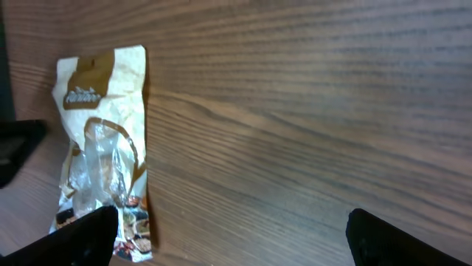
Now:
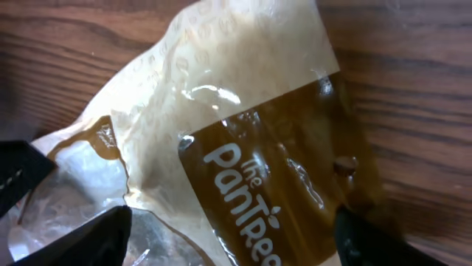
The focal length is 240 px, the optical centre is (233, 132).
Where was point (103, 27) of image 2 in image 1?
[202, 106]
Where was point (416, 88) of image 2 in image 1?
[364, 158]
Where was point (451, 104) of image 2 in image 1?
[381, 167]
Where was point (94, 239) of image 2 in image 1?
on the gripper
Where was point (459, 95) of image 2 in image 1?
[384, 164]
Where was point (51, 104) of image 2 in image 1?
[159, 143]
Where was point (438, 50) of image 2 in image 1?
[373, 142]
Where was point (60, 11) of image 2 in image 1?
[178, 95]
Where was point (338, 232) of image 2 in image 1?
on the gripper
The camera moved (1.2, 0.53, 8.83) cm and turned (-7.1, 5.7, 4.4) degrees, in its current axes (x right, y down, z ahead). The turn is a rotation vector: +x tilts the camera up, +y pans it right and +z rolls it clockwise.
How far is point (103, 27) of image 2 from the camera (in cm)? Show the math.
In image 1: (202, 106)
Lens distortion: small
With the camera's turn undone = (202, 106) rotated by (7.1, -5.7, -4.4) degrees = (173, 78)
Shift in x = 173 − 103 = 70 px
Pixels from centre = 173 − 233 = -60 px
Depth = (focal length × move right − pixels from centre × move ahead) ÷ shift = (240 × 1.2 − (-60) × 8.83) ÷ 70 = (288 − (-529.8)) ÷ 70 = 817.8 ÷ 70 = 11.7 cm
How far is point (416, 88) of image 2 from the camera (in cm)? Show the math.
In image 1: (364, 158)
Lens distortion: small
With the camera's turn undone = (364, 158) rotated by (7.1, -5.7, -4.4) degrees = (335, 119)
Shift in x = 335 − 416 = -81 px
Pixels from centre = 335 − 233 = 102 px
Depth = (focal length × move right − pixels from centre × move ahead) ÷ shift = (240 × 1.2 − 102 × 8.83) ÷ (-81) = (288 − 900.66) ÷ (-81) = -612.66 ÷ (-81) = 7.6 cm
